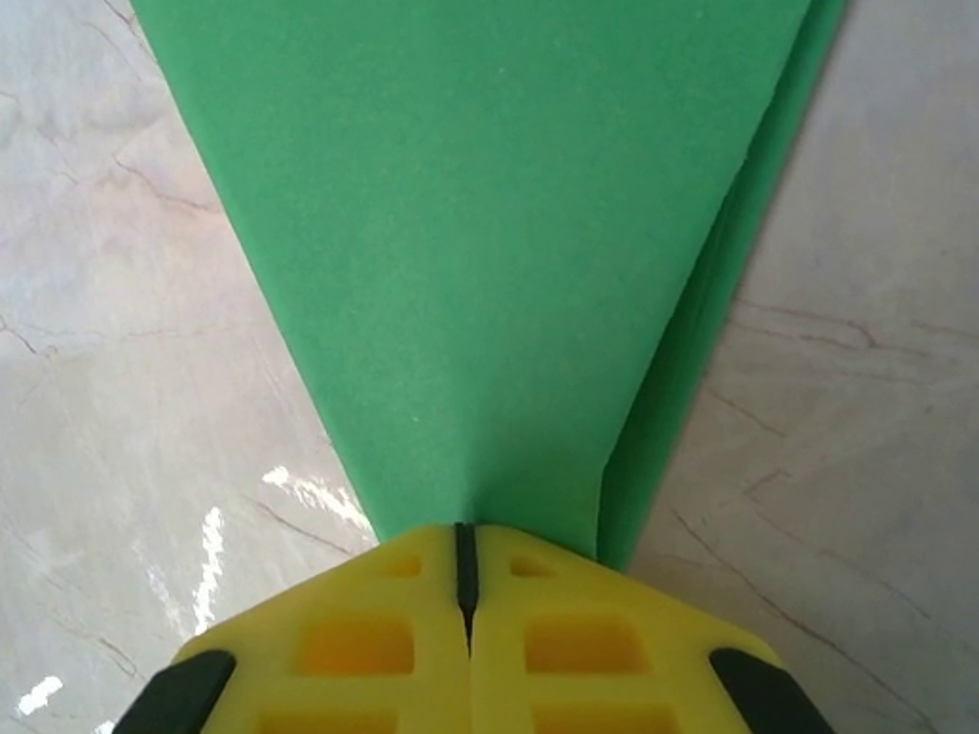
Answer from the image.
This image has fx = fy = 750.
Prompt: Work out where to send the fingers, relative to themselves, to reach the green sheet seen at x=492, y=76. Roughly is fine. Answer in a sentence.
Response: It needs 2 millimetres to the right, 58 millimetres up and 11 millimetres forward.

